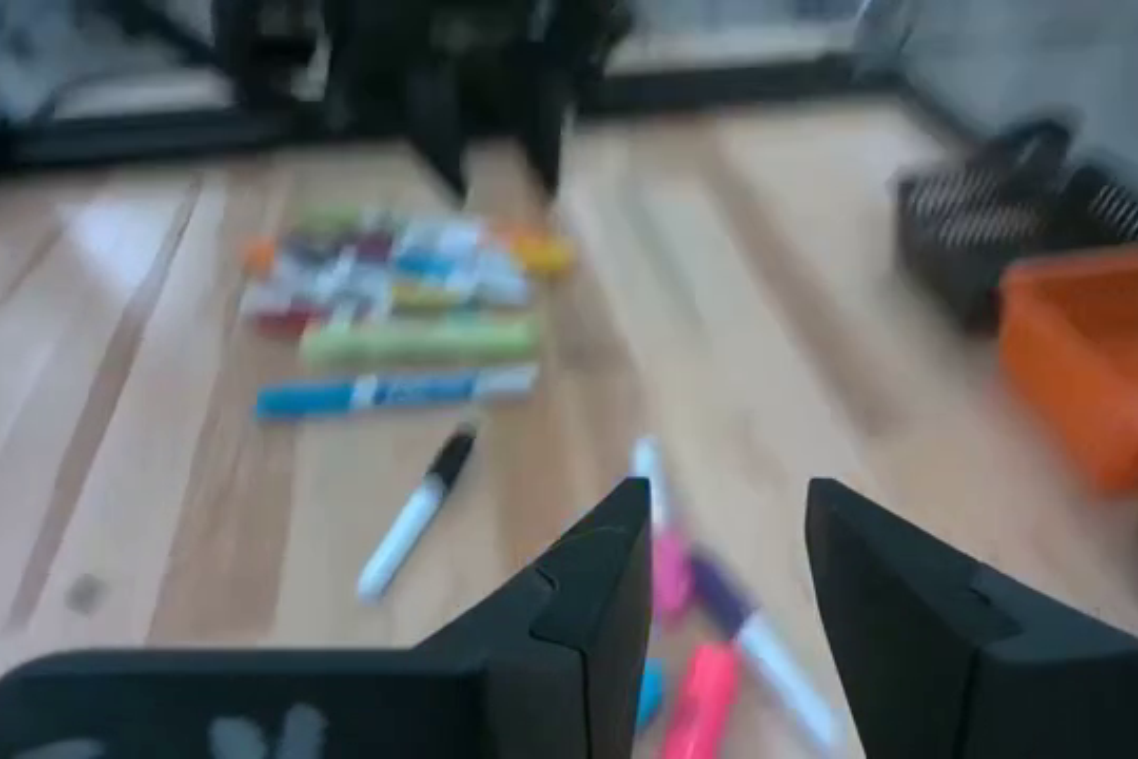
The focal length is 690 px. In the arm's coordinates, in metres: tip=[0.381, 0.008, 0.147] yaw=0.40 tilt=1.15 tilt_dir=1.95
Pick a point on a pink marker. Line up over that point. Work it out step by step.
Pink marker: pixel (669, 545)
Going straight down, the gripper lands: below the image
Gap right in the image ≈ -0.001 m
Gap up in the image ≈ 0.088 m
Image right, in the arm's axes = (cos(yaw), sin(yaw)) = (cos(0.40), sin(0.40)) = (0.921, 0.389)
Image up, in the arm's axes = (-sin(yaw), cos(yaw)) = (-0.389, 0.921)
Move = gap right * image right + gap up * image up = -0.001 * (0.921, 0.389) + 0.088 * (-0.389, 0.921) = (-0.035, 0.081) m
New position = tip + move = (0.381, 0.008) + (-0.035, 0.081) = (0.346, 0.089) m
Distance to move = sqrt((-0.035)^2 + 0.081^2) = 0.088 m
Lined up before moving (within 0.02 m)? 0.088 >= 0.02, so no
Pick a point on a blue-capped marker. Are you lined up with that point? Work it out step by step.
Blue-capped marker: pixel (374, 391)
Going straight down, the gripper lands: below the image
Gap right in the image ≈ -0.148 m
Gap up in the image ≈ 0.173 m
Image right, in the arm's axes = (cos(yaw), sin(yaw)) = (cos(0.40), sin(0.40)) = (0.921, 0.389)
Image up, in the arm's axes = (-sin(yaw), cos(yaw)) = (-0.389, 0.921)
Move = gap right * image right + gap up * image up = -0.148 * (0.921, 0.389) + 0.173 * (-0.389, 0.921) = (-0.204, 0.102) m
New position = tip + move = (0.381, 0.008) + (-0.204, 0.102) = (0.177, 0.110) m
Distance to move = sqrt((-0.204)^2 + 0.102^2) = 0.228 m
Lined up (within 0.02 m)? 0.228 >= 0.02, so no
